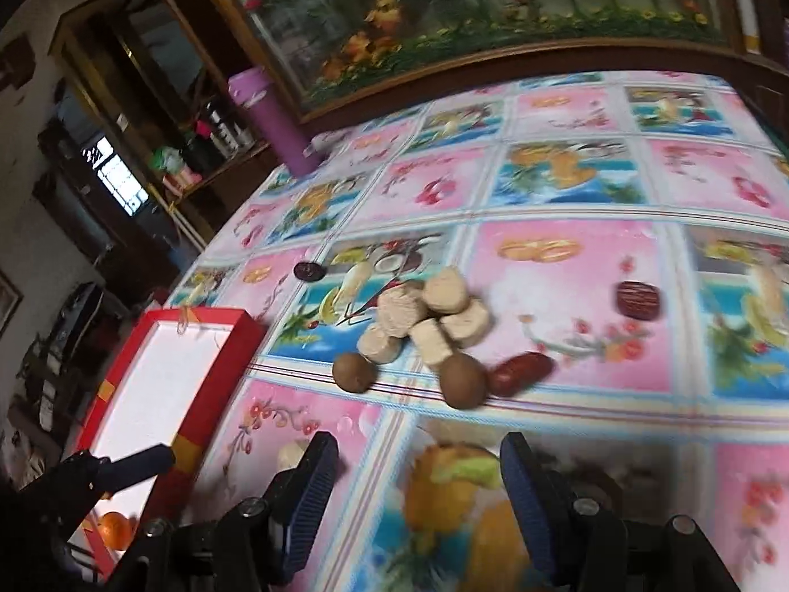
Prompt: Does the small round brown fruit at (462, 374) measure less than 1.5 inches from side to side? Return a boolean.
Response: True

Prompt: Which has the larger depth value, the purple bottle at (250, 86) or the small round brown fruit at (462, 374)?
Response: The purple bottle

Prompt: how far the small round brown fruit at (462, 374) from the purple bottle at (250, 86)
Response: ~21.6 inches

